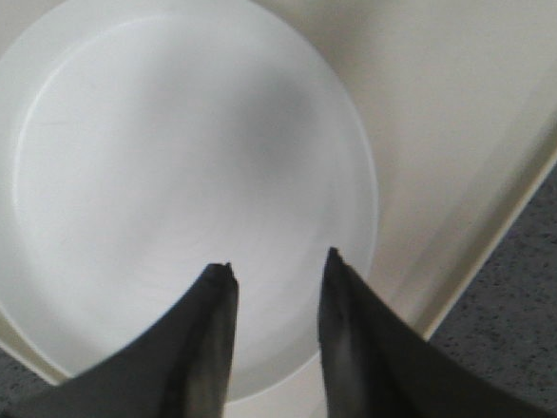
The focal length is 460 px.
the surface at (478, 292) depth value (m): 0.196
the surface at (468, 379)-the surface at (538, 152) closer to camera: surface at (468, 379)
line length the surface at (289, 58) to the surface at (51, 6) (m): 0.114
the surface at (171, 257) distance from the surface at (538, 152) (m): 0.162
range to the surface at (171, 257) (m): 0.216
depth to the surface at (289, 58) (m): 0.187
